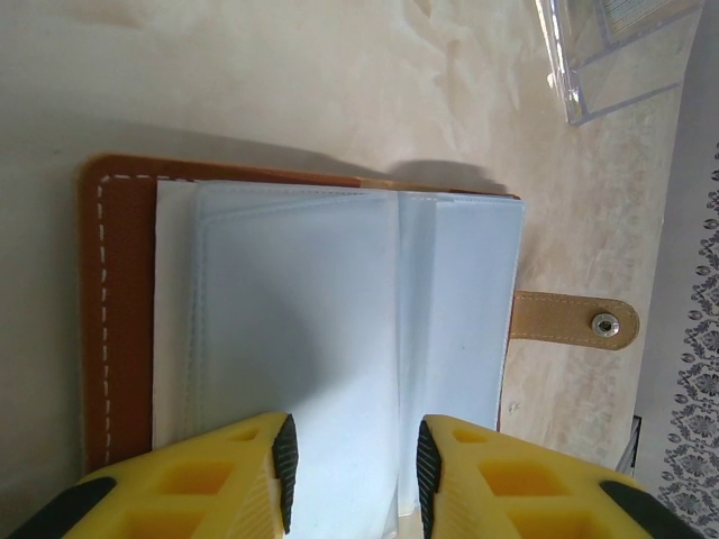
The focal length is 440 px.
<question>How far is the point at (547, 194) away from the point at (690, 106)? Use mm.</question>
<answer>488 mm</answer>
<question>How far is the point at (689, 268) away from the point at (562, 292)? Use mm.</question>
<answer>441 mm</answer>
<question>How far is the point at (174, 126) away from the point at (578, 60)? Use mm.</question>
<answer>223 mm</answer>
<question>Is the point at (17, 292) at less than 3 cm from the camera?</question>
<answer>no</answer>
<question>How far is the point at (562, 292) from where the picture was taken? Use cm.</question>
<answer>25.7 cm</answer>
